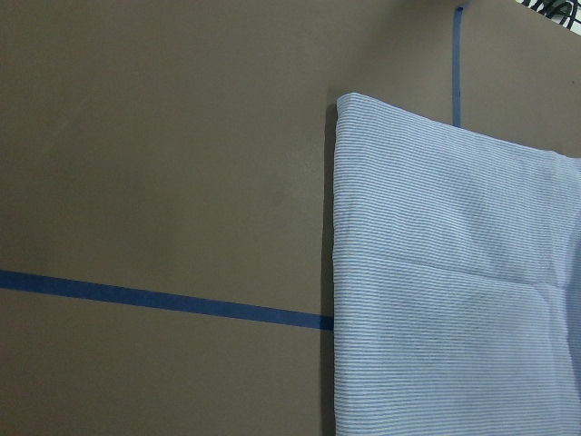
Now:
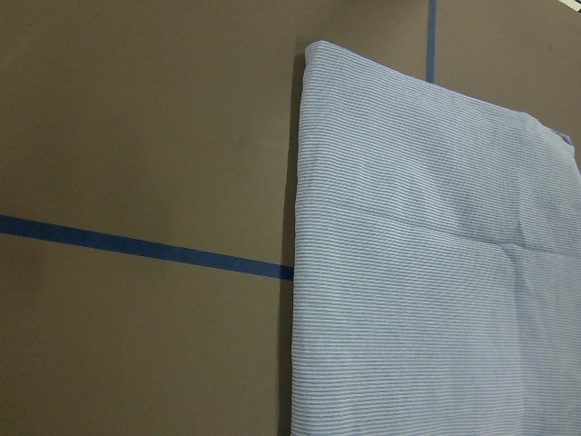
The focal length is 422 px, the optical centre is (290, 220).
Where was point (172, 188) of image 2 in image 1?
[217, 245]
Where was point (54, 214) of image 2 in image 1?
[107, 277]
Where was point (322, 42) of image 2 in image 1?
[354, 94]
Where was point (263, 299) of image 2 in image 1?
[305, 352]
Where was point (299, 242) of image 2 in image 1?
[338, 294]
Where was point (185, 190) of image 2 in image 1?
[229, 246]
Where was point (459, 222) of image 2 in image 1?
[493, 265]
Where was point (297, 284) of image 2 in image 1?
[337, 336]
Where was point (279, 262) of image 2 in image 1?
[318, 312]
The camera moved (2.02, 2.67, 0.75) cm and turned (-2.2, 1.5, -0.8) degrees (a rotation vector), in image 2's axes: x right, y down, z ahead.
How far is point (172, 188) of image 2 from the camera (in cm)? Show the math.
Same point in image 1: (217, 245)
Lens distortion: small
Without the rotation = (217, 245) rotated by (2.2, -1.5, 0.8) degrees = (205, 228)
Shift in y = 228 - 188 = 40 px
Pixels from centre = 228 - 220 = 8 px
Depth = (focal length · move down - pixels from centre · move ahead) / shift = (422 · 2.67 - 8 · 0.75) / 40 = (1126.74 - 6) / 40 = 1120.74 / 40 = 28.0 cm
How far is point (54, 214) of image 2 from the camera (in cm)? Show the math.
Same point in image 1: (107, 277)
Lens distortion: small
Without the rotation = (107, 277) rotated by (2.2, -1.5, 0.8) degrees = (94, 259)
Shift in y = 259 - 214 = 45 px
Pixels from centre = 259 - 220 = 39 px
Depth = (focal length · move down - pixels from centre · move ahead) / shift = (422 · 2.67 - 39 · 0.75) / 45 = (1126.74 - 29.25) / 45 = 1097.49 / 45 = 24.4 cm
